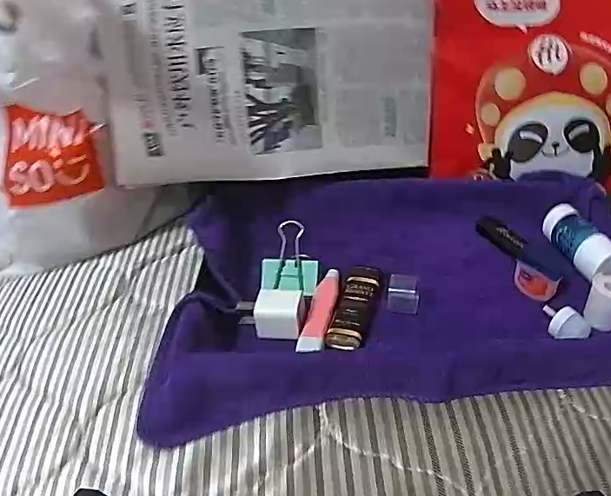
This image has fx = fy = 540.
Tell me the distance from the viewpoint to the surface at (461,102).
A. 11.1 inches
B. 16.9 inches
B.
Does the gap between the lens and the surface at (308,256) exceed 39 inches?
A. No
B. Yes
A.
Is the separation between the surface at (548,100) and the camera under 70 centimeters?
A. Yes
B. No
A.
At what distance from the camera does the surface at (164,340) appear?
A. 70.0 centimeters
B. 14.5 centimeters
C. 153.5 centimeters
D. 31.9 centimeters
D.
